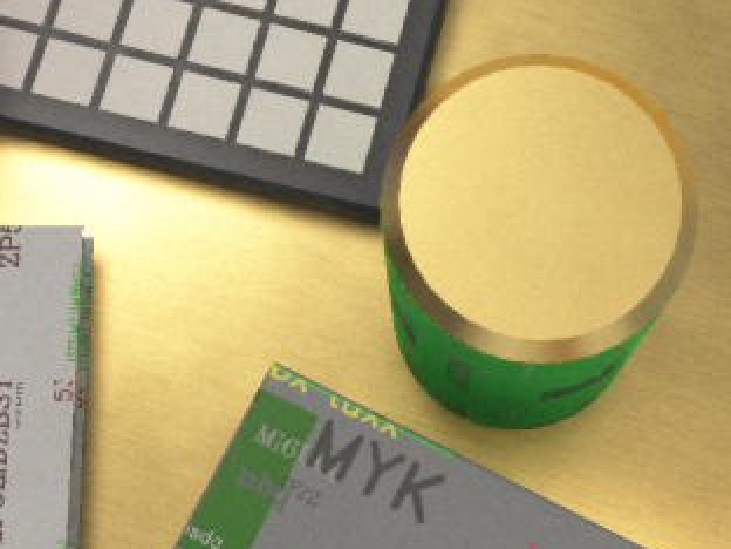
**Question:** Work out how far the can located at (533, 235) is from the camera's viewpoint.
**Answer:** 34.3 centimetres

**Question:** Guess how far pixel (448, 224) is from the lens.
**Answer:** 34.4 centimetres

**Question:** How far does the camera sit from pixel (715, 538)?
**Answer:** 44.9 centimetres

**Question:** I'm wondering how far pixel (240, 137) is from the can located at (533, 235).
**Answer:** 13.8 centimetres

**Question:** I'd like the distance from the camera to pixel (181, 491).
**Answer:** 45.7 centimetres

